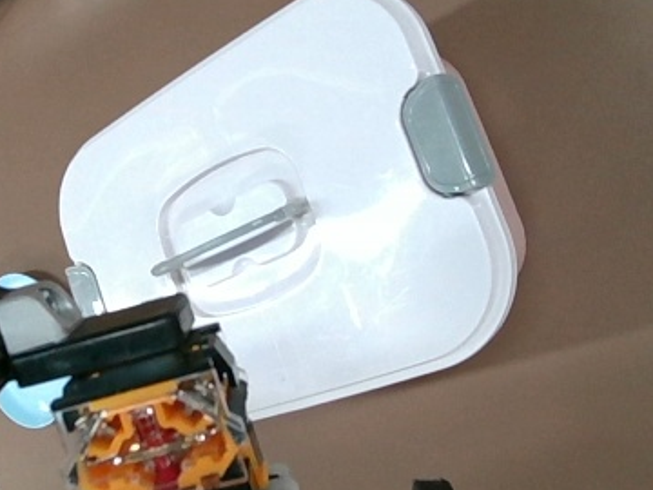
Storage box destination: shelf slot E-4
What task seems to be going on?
Handling a lidded storage box
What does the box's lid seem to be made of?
Plastic
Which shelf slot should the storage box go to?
The storage box should go to shelf slot E-4.
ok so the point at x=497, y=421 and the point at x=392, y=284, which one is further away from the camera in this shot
The point at x=497, y=421
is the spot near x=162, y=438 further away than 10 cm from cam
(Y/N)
Y
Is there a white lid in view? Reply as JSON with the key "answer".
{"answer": "yes"}
